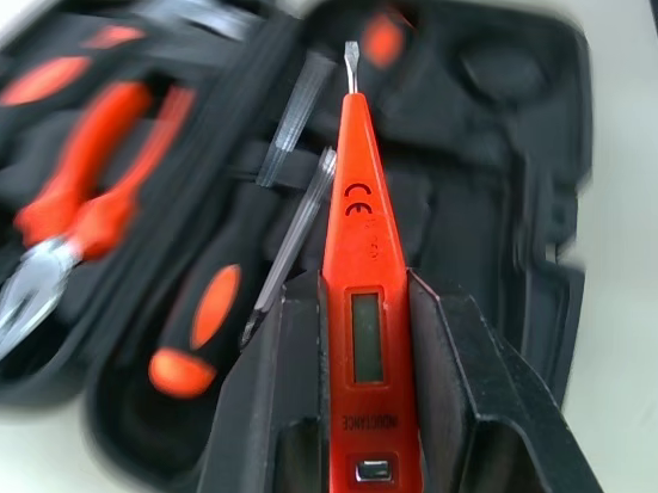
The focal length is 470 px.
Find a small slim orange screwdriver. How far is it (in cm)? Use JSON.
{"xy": [363, 296], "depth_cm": 8.9}
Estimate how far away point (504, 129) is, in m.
0.188
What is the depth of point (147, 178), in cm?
18.8
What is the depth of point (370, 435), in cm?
8.1
